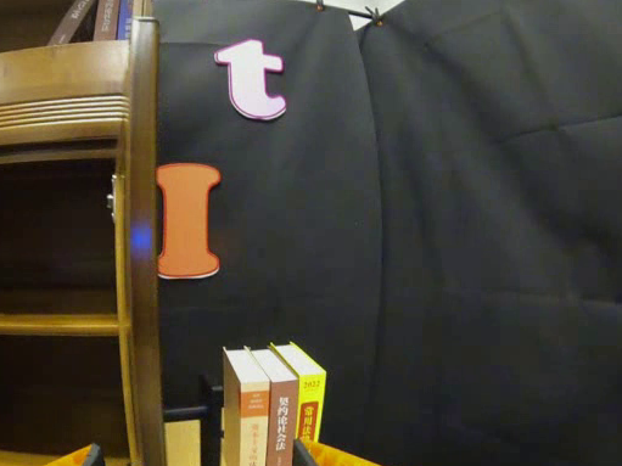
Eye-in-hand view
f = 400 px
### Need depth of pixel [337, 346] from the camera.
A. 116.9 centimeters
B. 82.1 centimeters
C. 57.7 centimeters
A. 116.9 centimeters

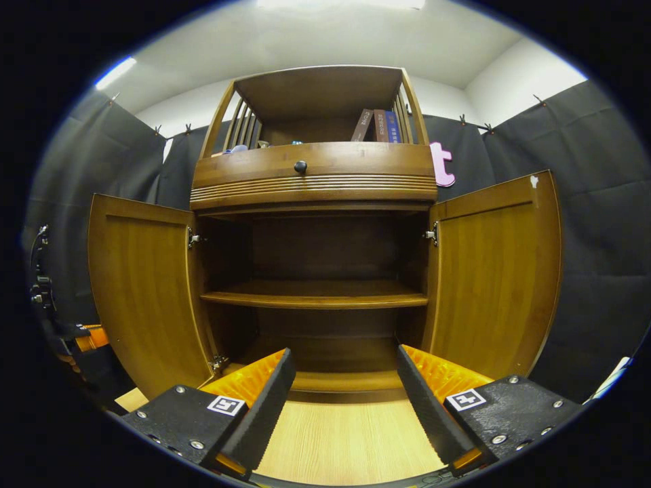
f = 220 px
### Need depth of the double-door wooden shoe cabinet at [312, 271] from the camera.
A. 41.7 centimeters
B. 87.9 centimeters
B. 87.9 centimeters

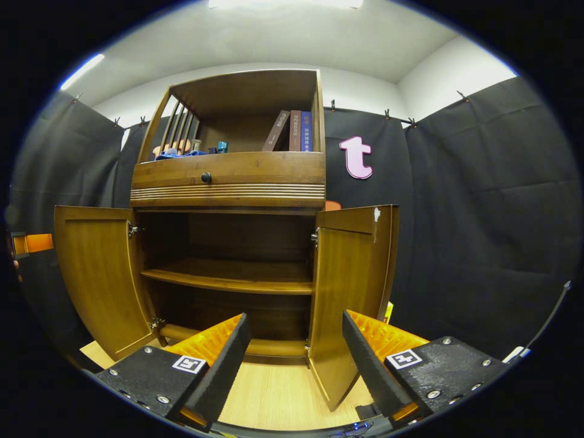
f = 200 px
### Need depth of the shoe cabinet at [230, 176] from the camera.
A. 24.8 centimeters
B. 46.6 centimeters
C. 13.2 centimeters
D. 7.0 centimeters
B. 46.6 centimeters

